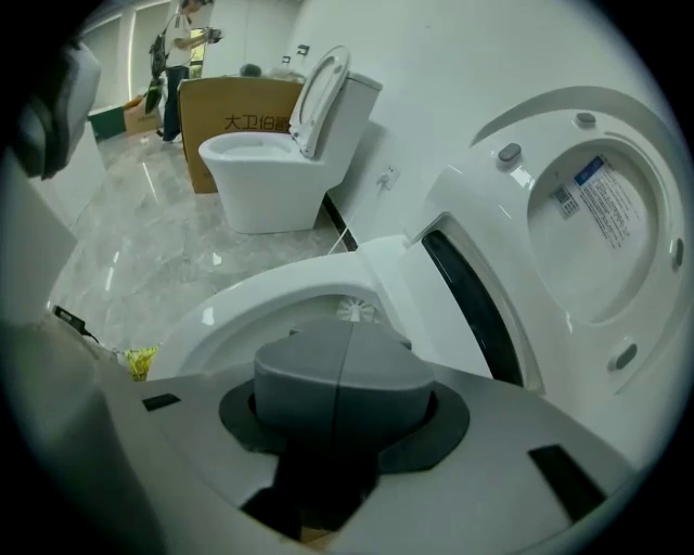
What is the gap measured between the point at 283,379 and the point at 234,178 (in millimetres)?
664

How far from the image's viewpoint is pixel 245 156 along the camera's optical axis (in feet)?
1.395

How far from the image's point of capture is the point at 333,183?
0.647m

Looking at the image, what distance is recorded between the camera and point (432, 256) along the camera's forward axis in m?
0.240

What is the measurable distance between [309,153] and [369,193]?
0.295 metres

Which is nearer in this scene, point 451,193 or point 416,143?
point 451,193

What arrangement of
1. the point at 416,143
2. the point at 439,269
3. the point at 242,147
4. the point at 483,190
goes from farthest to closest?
the point at 242,147, the point at 416,143, the point at 439,269, the point at 483,190

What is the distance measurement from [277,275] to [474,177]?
0.320 meters

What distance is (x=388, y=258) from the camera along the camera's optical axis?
0.966ft

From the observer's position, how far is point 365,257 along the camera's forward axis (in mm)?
304

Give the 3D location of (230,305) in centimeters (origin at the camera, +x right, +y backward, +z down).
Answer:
(-15.9, -19.4, 4.2)

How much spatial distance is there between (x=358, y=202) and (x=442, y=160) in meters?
0.429

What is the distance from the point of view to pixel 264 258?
69.5cm

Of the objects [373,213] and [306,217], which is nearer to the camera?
[373,213]

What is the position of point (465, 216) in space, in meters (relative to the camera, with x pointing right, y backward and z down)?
(0.164, -0.191, -0.080)

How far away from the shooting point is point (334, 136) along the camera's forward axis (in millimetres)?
466

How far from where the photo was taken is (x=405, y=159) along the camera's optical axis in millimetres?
481
